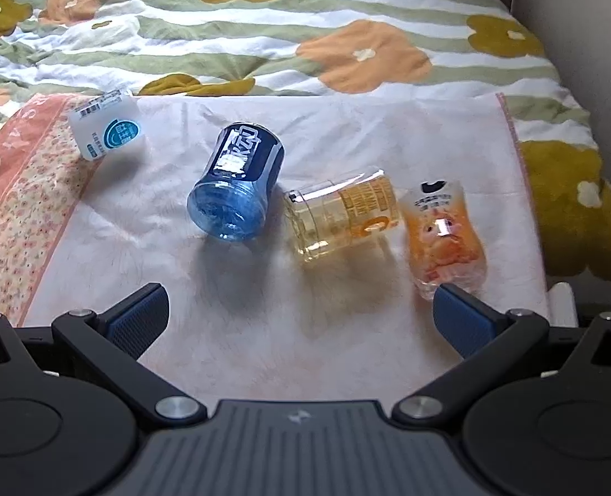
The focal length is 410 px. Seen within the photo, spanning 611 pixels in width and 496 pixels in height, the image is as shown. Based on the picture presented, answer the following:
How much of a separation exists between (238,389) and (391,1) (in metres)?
0.997

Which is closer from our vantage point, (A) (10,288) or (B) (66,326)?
(B) (66,326)

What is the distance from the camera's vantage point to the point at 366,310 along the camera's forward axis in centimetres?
31.7

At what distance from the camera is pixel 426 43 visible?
2.680 ft

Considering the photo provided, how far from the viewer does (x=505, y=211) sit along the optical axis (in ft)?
1.168

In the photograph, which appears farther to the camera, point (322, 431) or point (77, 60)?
point (77, 60)

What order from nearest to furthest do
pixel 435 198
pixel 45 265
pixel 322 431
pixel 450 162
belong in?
pixel 322 431
pixel 435 198
pixel 45 265
pixel 450 162

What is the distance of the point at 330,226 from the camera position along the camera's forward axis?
301 millimetres

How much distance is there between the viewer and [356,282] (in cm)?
33.0

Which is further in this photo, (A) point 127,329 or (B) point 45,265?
(B) point 45,265

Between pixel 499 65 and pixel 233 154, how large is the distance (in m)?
0.704

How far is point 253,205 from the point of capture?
0.313 m

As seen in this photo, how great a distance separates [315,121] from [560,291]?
297 mm

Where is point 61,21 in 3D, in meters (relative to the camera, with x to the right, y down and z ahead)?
(-0.733, -0.652, 0.942)

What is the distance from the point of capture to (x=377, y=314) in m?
0.315

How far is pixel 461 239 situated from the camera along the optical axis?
0.282 m

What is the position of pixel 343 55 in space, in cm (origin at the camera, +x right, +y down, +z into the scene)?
(8.0, -39.6, 79.0)

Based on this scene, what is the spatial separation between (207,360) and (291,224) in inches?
4.95

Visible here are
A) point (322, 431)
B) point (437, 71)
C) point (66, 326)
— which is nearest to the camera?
point (322, 431)

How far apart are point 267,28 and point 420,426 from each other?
952 millimetres

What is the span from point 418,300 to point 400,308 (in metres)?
0.017

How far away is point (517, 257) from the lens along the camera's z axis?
330 millimetres

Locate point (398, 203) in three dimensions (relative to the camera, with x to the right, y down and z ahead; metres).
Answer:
(0.075, -0.035, 0.328)
